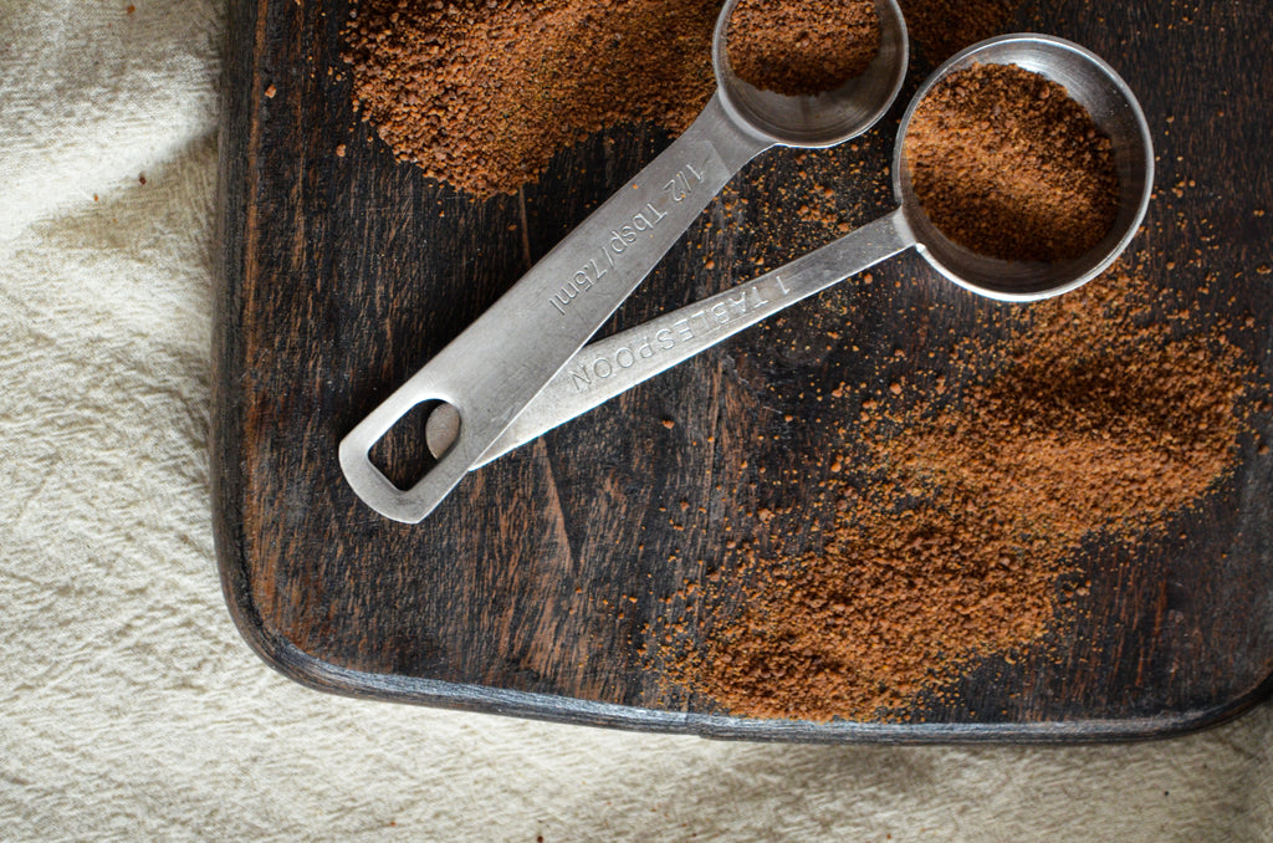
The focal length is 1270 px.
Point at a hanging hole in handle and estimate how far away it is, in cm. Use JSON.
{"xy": [415, 443], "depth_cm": 21.6}
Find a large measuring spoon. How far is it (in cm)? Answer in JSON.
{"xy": [864, 254], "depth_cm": 21.4}
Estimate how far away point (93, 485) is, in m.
0.24
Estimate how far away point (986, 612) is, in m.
0.22
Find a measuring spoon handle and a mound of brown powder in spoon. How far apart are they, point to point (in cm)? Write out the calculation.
Measuring spoon handle: at (694, 328), depth ≈ 21.7 cm
Mound of brown powder in spoon: at (1012, 164), depth ≈ 21.4 cm
Offset across the image ≈ 6.0 cm
Depth offset = 21.7 − 21.4 = 0.3 cm
Distance = √(offset across the image² + depth offset²) = √(6.0² + 0.3²) = 6.0 cm
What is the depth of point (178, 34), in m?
0.23
